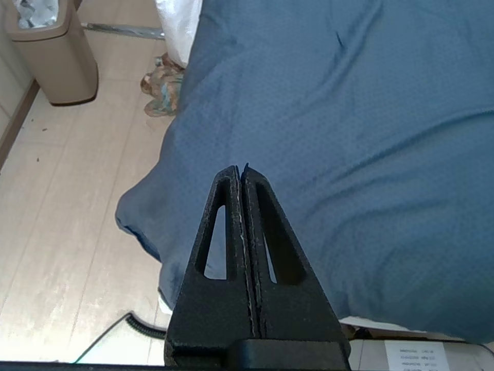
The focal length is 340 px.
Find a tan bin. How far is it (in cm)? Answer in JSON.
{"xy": [57, 57], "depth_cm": 114.4}
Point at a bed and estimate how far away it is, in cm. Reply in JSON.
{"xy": [369, 128], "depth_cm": 38.7}
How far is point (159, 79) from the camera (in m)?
1.276
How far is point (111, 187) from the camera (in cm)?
120.0
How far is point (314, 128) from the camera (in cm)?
38.7
